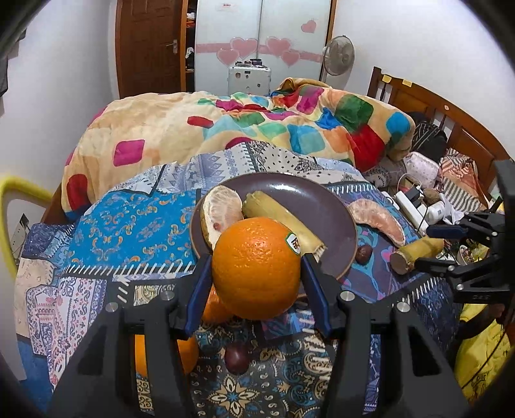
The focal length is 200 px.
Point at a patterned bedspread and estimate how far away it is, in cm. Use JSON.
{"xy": [129, 238], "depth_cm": 21.0}
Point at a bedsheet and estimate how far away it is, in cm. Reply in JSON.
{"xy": [129, 138], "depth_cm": 44.7}
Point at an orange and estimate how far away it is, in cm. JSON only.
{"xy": [256, 267], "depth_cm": 9.4}
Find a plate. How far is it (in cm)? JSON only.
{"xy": [317, 208], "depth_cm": 26.0}
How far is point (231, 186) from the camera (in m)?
0.277
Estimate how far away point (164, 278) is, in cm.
18.2
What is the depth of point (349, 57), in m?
1.268
